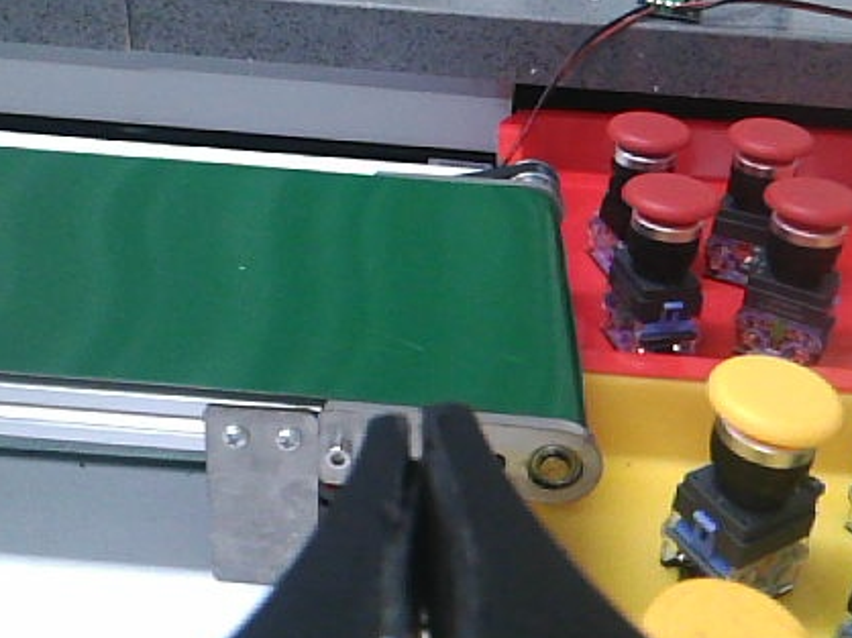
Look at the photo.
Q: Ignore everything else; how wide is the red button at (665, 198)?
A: 3.6 centimeters
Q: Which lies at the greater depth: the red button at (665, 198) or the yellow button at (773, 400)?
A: The red button
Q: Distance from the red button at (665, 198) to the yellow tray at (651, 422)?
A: 8.7 centimeters
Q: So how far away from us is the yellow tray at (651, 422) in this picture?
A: 37.5 centimeters
